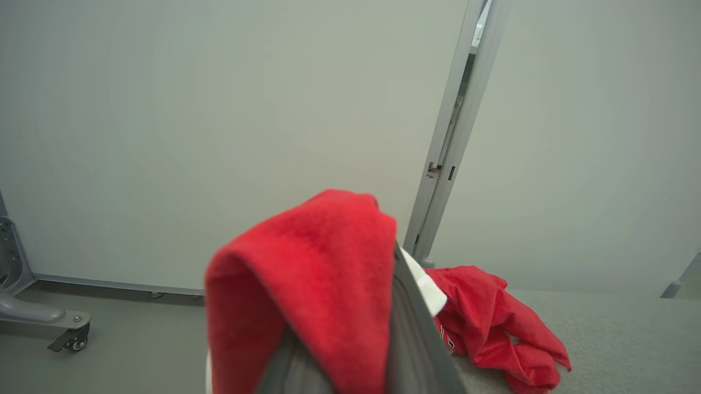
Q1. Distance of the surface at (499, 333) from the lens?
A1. 0.283 m

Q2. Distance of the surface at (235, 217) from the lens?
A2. 0.643 m

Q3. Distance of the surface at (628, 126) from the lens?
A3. 0.642 m

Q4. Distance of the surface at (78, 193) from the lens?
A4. 0.584 m

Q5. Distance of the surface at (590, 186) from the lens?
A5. 0.697 m

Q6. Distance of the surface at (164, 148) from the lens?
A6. 0.568 m

